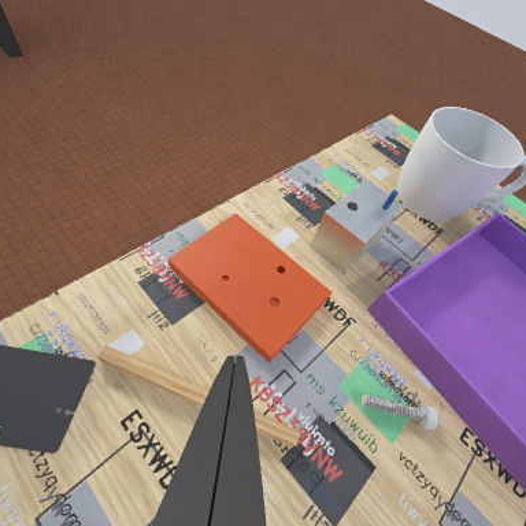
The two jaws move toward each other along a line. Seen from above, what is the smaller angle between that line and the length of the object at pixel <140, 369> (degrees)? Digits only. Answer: 21
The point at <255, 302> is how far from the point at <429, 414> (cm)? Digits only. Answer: 14.3
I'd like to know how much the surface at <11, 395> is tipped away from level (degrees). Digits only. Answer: 0
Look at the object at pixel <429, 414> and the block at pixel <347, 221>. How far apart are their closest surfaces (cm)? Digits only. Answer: 10.3
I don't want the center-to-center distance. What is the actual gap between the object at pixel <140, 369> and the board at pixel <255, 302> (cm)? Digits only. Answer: 3.6
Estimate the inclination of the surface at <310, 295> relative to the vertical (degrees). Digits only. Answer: 90
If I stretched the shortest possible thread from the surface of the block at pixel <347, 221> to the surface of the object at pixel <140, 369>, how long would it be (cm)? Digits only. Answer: 13.7
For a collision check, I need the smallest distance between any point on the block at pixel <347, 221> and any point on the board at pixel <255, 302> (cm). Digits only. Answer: 3.2
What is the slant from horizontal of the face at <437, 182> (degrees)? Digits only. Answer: 87
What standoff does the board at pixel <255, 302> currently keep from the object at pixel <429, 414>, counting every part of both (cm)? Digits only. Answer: 6.3
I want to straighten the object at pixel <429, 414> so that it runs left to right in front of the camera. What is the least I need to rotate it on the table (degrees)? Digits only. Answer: 13
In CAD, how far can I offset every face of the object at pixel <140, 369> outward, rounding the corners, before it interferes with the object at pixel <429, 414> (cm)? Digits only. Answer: 5.0
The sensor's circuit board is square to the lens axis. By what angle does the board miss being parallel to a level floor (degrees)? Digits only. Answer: 34
